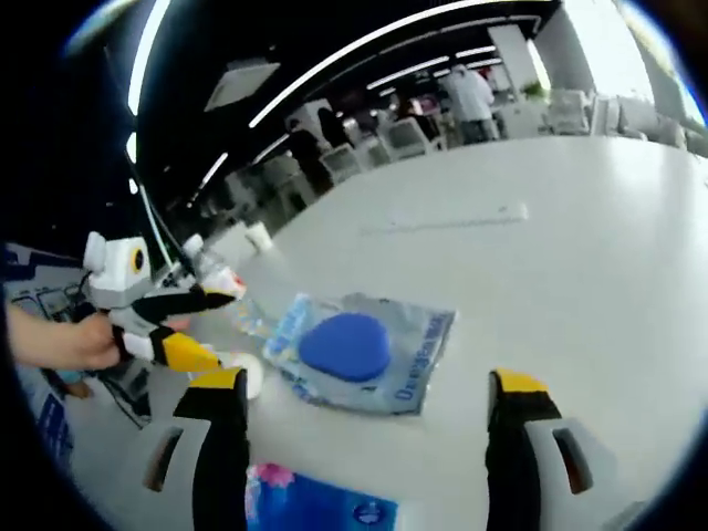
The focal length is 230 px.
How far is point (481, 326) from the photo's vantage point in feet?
0.62

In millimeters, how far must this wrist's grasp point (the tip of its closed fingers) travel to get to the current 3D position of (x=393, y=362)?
73

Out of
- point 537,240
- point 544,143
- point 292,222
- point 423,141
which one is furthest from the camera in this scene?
point 423,141

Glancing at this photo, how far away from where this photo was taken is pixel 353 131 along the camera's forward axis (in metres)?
3.18

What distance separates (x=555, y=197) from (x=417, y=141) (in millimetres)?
2118

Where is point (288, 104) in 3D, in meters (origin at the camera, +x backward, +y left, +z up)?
(-3.820, 1.614, 3.476)

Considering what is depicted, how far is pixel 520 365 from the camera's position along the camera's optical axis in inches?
5.58

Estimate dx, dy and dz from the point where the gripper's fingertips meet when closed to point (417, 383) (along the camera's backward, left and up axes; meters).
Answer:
(-0.026, -0.027, -0.027)

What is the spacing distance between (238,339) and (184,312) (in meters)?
0.14

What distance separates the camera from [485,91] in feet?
5.47

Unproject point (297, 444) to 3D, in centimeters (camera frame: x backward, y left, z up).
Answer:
(-16.2, 6.2, -15.8)

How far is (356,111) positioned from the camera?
2.98 m

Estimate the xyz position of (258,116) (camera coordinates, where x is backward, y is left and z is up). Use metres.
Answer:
(-3.651, 2.174, 3.125)

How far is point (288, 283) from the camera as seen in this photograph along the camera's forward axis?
0.43 metres

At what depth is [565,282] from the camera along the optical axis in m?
0.17

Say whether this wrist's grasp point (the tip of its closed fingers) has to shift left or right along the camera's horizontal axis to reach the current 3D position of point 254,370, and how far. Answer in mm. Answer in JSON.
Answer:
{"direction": "left", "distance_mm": 131}

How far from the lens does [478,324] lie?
0.19 m

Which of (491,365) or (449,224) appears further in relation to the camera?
(449,224)

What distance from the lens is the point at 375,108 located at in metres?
2.92

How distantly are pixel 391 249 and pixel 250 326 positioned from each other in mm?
261

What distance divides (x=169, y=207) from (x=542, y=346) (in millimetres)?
5298

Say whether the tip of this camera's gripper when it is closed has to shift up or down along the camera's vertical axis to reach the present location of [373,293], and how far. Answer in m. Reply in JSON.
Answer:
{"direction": "up", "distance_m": 0.025}

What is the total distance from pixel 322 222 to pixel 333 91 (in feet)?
15.60

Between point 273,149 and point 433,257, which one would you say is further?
point 273,149

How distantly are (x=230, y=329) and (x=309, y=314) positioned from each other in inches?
8.63

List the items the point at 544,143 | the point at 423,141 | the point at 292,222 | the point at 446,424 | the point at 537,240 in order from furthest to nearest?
1. the point at 423,141
2. the point at 292,222
3. the point at 544,143
4. the point at 537,240
5. the point at 446,424

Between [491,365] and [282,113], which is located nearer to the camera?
[491,365]
